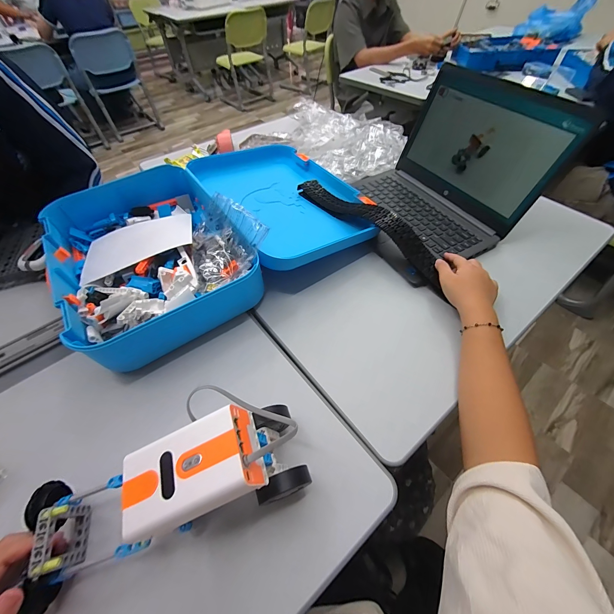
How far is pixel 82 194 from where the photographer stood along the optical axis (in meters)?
0.542

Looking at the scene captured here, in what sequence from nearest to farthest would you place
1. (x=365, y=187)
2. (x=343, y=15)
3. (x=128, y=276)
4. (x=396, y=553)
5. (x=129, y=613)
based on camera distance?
(x=129, y=613), (x=128, y=276), (x=365, y=187), (x=396, y=553), (x=343, y=15)

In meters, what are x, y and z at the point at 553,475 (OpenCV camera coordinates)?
(0.732, 0.501, 0.832)

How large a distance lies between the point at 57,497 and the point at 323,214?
57.3 cm

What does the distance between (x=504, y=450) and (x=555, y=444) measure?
0.835m

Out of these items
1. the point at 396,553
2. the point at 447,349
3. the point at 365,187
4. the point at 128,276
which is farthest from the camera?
the point at 396,553

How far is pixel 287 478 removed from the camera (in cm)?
29.3

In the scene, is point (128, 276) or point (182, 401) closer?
point (182, 401)

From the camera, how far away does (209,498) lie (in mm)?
222

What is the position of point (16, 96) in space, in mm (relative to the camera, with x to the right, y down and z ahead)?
(-524, -379, 504)

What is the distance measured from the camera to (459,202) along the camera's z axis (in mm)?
599

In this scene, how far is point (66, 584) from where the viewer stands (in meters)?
0.282

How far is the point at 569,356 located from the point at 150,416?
135.7 centimetres

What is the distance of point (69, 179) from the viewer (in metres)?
0.638

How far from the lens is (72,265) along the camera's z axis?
1.679ft

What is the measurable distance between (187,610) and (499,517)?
0.307 meters

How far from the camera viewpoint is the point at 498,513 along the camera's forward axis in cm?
25.4

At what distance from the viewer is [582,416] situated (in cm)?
91.2

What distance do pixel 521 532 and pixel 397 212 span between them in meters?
0.545

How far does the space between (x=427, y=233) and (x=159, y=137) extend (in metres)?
2.423

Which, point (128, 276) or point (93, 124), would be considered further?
point (93, 124)

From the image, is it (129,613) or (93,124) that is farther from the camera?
(93,124)

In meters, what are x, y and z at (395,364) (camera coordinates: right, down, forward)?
(0.135, 0.087, 0.427)
